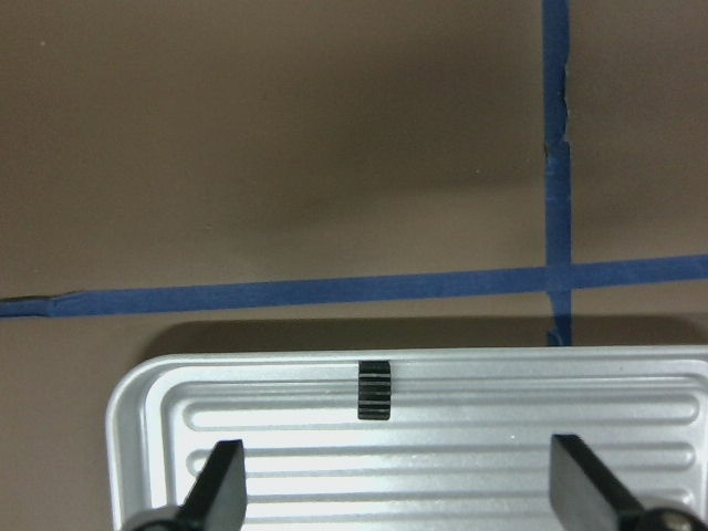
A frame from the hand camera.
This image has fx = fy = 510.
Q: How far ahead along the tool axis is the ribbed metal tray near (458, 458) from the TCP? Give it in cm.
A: Roughly 4.6 cm
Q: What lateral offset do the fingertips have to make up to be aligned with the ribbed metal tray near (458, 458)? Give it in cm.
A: Right: 3.0 cm
